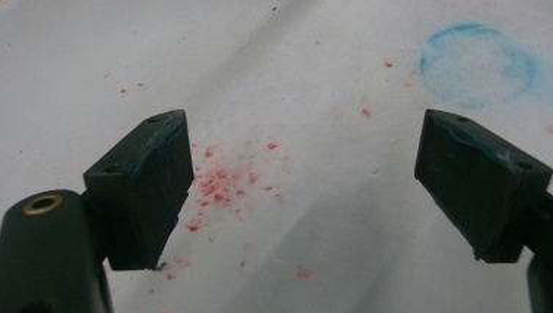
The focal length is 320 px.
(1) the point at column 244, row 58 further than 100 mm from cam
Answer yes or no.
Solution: yes
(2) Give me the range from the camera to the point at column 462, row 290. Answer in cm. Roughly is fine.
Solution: 10 cm
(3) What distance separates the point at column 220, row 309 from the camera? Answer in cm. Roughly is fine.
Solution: 12 cm
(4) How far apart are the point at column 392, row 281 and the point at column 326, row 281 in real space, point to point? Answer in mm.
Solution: 24 mm
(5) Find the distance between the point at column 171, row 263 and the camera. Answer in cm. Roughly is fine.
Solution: 14 cm
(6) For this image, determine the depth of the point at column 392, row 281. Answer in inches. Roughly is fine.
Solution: 4 in
